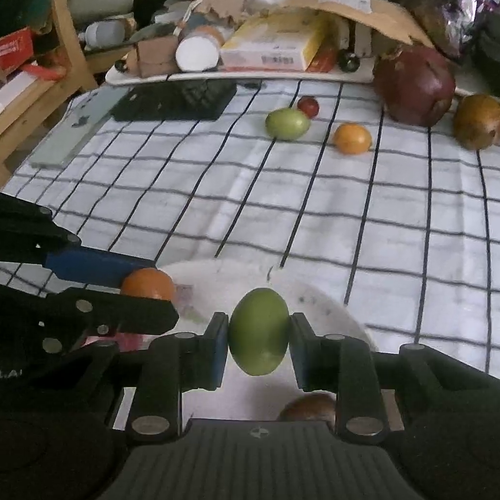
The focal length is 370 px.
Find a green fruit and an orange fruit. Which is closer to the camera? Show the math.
Green fruit: at (258, 331), depth ≈ 13.6 cm
Orange fruit: at (353, 138), depth ≈ 28.1 cm
Compare the depths: 13.6 < 28.1
Closer: green fruit
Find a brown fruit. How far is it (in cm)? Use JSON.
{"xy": [307, 408], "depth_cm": 15.5}
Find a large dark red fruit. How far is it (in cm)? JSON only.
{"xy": [415, 92], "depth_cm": 26.9}
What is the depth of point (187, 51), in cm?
39.5
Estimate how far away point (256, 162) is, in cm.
30.9
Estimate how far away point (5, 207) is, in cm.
15.1
